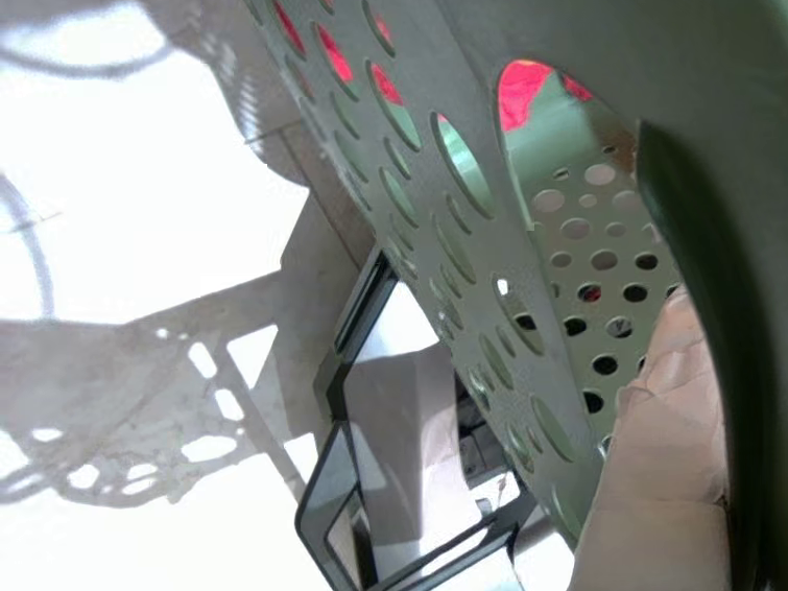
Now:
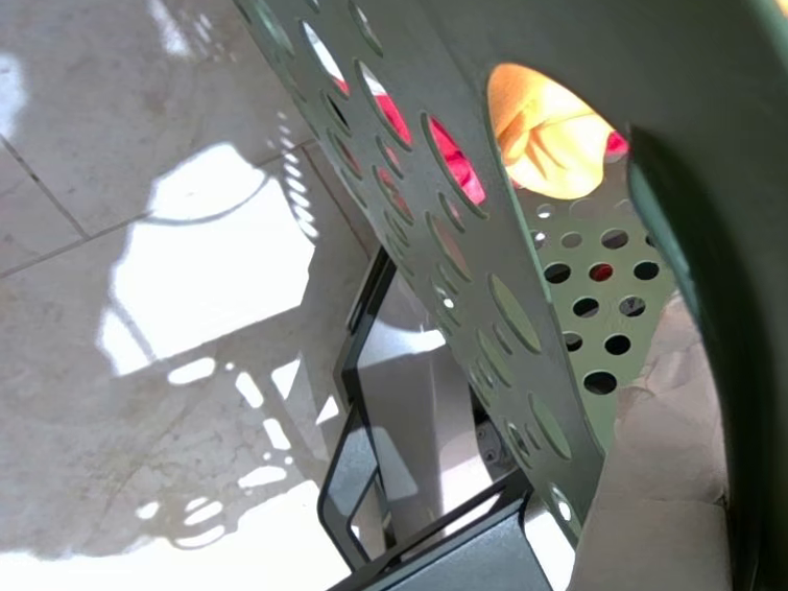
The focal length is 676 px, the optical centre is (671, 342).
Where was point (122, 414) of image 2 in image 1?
[76, 403]
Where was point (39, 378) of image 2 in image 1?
out of view
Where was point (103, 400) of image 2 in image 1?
[54, 390]
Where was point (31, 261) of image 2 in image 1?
out of view
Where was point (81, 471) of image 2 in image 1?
[32, 458]
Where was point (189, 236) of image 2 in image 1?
[156, 221]
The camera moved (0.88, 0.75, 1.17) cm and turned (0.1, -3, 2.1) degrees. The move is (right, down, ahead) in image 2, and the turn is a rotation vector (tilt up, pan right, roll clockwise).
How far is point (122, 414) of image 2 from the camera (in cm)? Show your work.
Match in image 1: (76, 403)
Lens distortion: too large to triangulate
Depth by eye ≈ 65.6 cm
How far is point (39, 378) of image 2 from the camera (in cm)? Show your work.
Match in image 1: out of view, so can't triangulate
Depth by eye ≈ 61.8 cm
